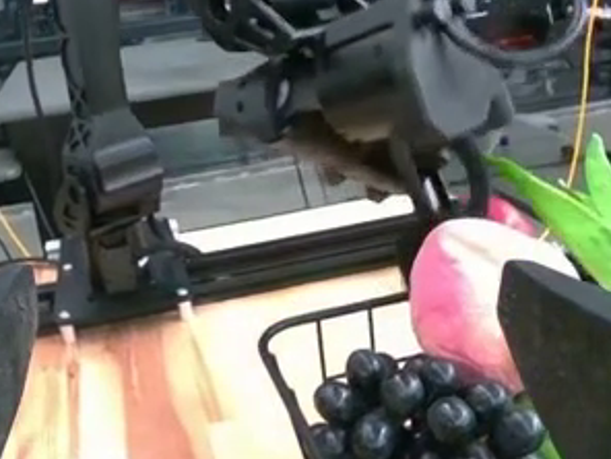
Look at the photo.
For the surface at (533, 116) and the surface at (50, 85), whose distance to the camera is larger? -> the surface at (533, 116)
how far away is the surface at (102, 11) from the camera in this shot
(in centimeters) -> 52.4 centimetres
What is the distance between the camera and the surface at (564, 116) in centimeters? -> 363.6 centimetres
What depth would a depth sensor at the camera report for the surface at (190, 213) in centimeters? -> 306.2 centimetres
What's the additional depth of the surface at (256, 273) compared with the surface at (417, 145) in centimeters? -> 27.7 centimetres
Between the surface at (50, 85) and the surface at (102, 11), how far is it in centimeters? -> 50.8 centimetres
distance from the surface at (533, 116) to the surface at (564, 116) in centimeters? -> 15.5 centimetres
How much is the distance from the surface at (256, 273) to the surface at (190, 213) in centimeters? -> 247.7 centimetres
